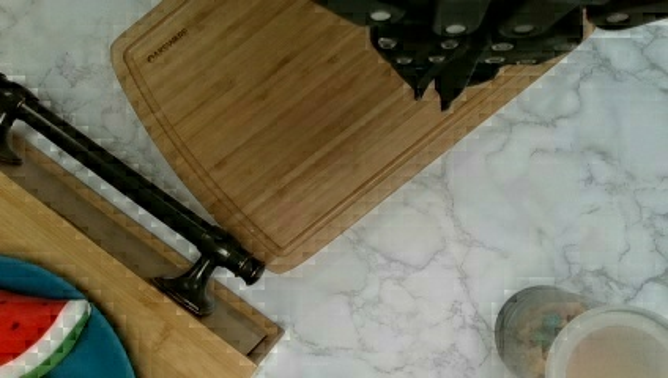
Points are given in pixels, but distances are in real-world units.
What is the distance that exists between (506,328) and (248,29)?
38.1 centimetres

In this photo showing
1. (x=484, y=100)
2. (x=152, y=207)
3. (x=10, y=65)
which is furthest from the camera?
(x=10, y=65)

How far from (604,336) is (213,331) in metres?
0.277

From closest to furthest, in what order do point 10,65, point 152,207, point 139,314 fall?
point 139,314
point 152,207
point 10,65

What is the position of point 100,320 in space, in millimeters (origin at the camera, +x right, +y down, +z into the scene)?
(-168, 95, 341)

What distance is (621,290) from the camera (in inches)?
18.52

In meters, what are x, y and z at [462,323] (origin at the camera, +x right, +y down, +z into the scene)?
(0.119, 0.137, 0.477)

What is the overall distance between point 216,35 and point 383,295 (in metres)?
0.311

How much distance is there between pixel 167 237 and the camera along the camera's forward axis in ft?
1.617

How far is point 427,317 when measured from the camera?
48.0cm

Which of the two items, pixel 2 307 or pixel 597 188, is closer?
pixel 2 307

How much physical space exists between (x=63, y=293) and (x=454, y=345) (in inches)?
13.52

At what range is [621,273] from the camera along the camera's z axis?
1.546ft

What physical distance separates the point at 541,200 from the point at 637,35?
0.625 ft

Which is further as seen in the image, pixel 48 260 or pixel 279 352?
pixel 279 352

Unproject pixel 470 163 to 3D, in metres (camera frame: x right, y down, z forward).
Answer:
(0.129, -0.021, 0.487)

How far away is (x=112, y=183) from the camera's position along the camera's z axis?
41.9 cm

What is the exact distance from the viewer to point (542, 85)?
1.596ft

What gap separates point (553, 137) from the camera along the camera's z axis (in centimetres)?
48.3

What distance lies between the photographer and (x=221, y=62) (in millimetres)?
490

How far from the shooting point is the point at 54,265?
0.368 metres

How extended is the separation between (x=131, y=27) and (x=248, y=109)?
6.08 inches

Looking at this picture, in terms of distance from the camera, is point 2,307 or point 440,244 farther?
point 440,244
